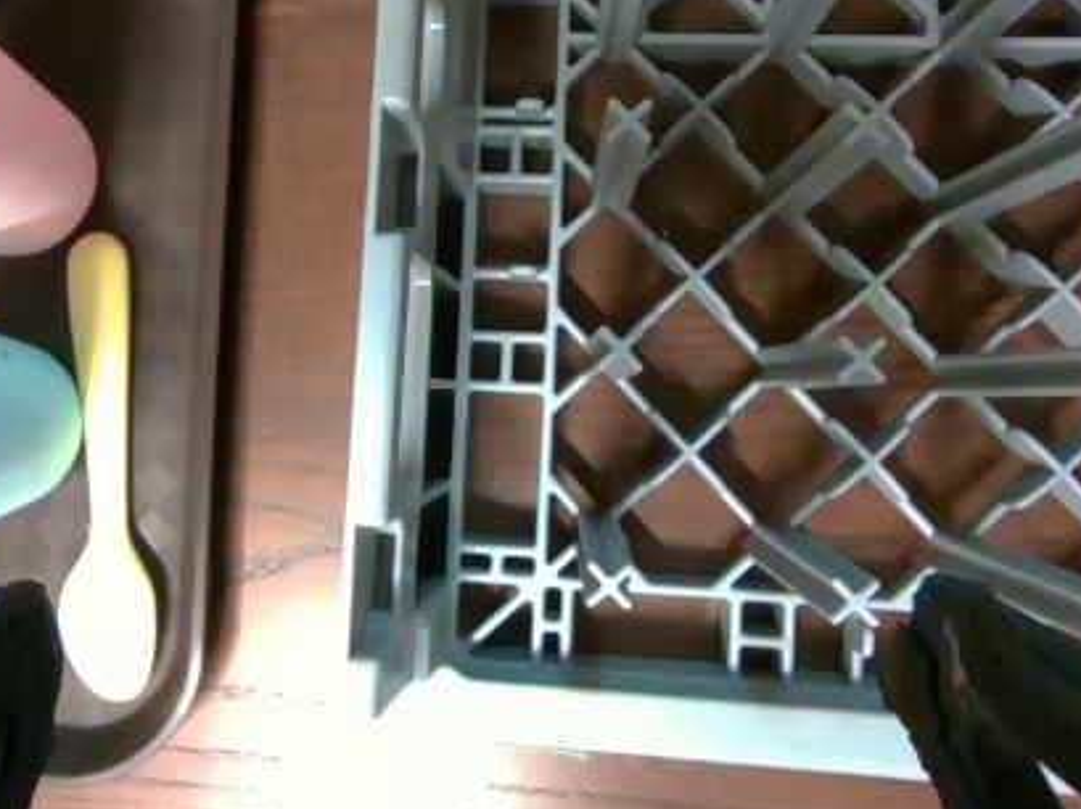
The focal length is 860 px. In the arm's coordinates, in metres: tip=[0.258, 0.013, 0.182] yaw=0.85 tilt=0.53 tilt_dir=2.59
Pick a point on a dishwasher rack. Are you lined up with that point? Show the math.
Dishwasher rack: pixel (820, 265)
Going straight down, the gripper lands at: (526, 502)
Gap right in the image: about 0.096 m
Gap up in the image: about 0.077 m
Image right, in the arm's axes = (cos(yaw), sin(yaw)) = (cos(0.85), sin(0.85)) = (0.660, 0.751)
Image up, in the arm's axes = (-sin(yaw), cos(yaw)) = (-0.751, 0.660)
Move = gap right * image right + gap up * image up = 0.096 * (0.660, 0.751) + 0.077 * (-0.751, 0.660) = (0.006, 0.123) m
Target = tip + move = (0.258, 0.013) + (0.006, 0.123) = (0.264, 0.136) m
Distance to move = sqrt(0.006^2 + 0.123^2) = 0.123 m
Lined up (within 0.02 m)? 0.123 >= 0.02, so no
